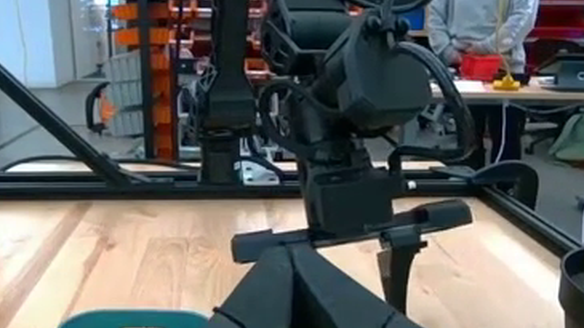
* **farther from lens, the point at (578, 12) or the point at (100, 236):** point at (578, 12)
* **measured depth of the point at (12, 7) (centimeters):** 432.1
* **the point at (221, 269) or the point at (12, 127) farther away:** point at (12, 127)
* **closer one (the point at (74, 280), the point at (367, 79)):** point at (367, 79)
* **the point at (100, 236) distance from the point at (12, 7) (centimeters):** 459.6
